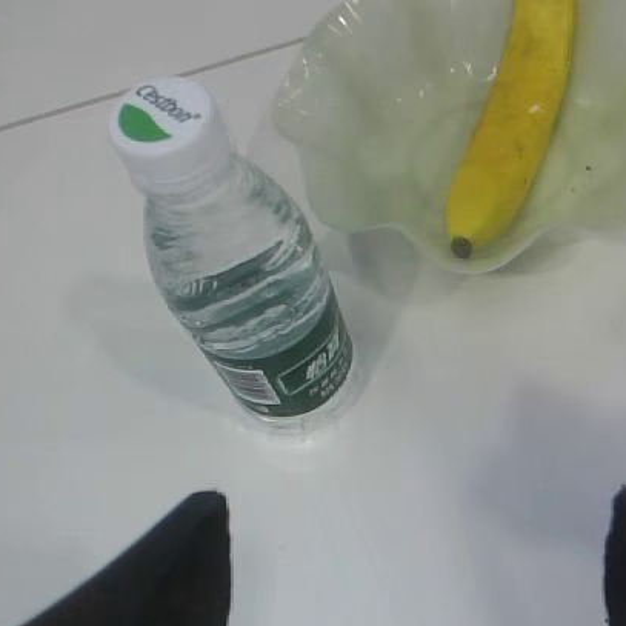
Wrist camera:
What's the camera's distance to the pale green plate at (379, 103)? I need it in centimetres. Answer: 43.6 cm from the camera.
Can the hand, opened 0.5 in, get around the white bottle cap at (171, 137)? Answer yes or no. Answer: no
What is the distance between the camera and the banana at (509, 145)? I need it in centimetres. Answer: 38.1 cm or so.
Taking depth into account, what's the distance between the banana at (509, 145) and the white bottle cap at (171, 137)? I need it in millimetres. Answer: I'd say 212 mm.
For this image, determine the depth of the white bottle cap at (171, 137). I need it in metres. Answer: I'd say 0.210 m.
